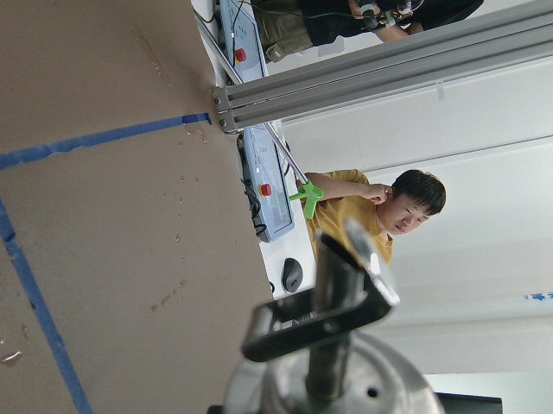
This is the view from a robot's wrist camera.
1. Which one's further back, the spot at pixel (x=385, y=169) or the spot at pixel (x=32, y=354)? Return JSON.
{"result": "spot at pixel (x=385, y=169)"}
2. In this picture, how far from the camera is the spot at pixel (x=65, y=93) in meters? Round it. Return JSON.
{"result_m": 0.33}
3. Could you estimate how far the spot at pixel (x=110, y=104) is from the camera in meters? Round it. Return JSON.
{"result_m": 0.38}
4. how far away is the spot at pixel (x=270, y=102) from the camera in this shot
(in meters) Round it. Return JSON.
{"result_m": 0.57}
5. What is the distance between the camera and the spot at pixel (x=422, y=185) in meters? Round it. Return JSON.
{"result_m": 1.46}
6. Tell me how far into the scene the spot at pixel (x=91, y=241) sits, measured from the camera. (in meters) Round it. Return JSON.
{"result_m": 0.33}
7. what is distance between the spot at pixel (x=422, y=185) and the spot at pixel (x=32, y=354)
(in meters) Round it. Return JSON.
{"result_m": 1.39}
